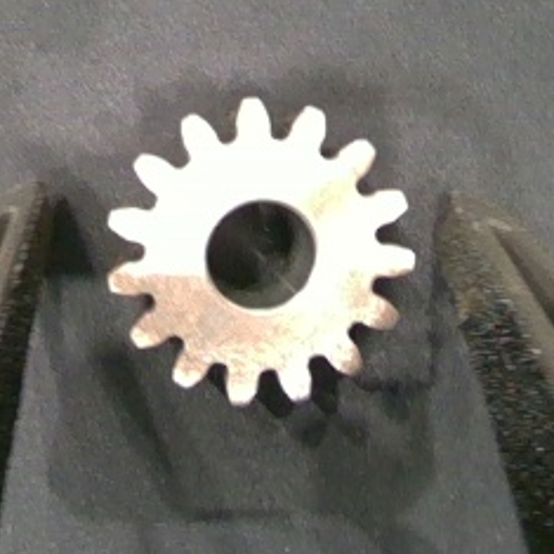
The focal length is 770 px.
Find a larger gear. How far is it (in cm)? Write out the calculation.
Location: (253, 326)
Opposite edges: (261, 104), (261, 373)
Size in pixels = 373 − 104 = 269 px
True size ≈ 3.7 cm
Depth = focal length × true size / size in pixels = 770 × 3.7 / 269 = 10.6 cm
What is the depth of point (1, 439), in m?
0.091
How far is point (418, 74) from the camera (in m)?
0.130
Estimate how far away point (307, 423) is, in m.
0.135
